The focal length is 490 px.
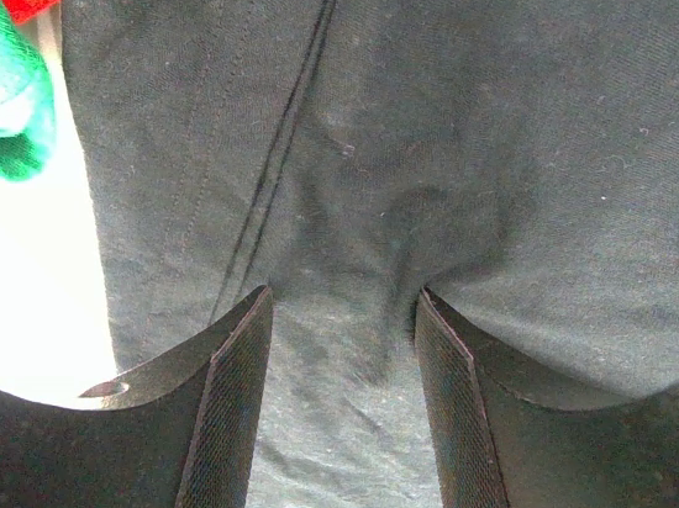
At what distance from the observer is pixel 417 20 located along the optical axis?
0.100 meters

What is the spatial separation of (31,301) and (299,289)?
0.370ft

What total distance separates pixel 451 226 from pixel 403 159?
0.023 meters

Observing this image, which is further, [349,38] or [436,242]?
[436,242]

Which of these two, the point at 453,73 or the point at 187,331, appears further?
the point at 187,331

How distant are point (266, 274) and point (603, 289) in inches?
3.86

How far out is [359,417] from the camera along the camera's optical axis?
193mm

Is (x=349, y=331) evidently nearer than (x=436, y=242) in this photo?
No

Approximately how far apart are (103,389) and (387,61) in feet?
0.281

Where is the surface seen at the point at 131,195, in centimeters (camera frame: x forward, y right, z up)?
(14.7, -6.3, 1.8)

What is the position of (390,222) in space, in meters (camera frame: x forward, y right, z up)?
(0.133, 0.014, 0.009)

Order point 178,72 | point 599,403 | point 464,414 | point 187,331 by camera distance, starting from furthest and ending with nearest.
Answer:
point 187,331 > point 178,72 > point 464,414 > point 599,403

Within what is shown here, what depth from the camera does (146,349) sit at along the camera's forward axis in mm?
194

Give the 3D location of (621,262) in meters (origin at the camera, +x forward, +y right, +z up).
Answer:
(0.123, 0.073, -0.002)

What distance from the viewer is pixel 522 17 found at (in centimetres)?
9.5

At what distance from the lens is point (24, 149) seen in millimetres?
118

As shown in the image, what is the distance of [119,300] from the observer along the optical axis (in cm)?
17.8

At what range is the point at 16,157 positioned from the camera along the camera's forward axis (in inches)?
4.63

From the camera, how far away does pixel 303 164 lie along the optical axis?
128 millimetres

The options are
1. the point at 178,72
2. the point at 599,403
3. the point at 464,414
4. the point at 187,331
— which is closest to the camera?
the point at 599,403

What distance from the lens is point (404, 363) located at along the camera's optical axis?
166 millimetres

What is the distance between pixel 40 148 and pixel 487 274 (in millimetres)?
121

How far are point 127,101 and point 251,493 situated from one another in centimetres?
20.7
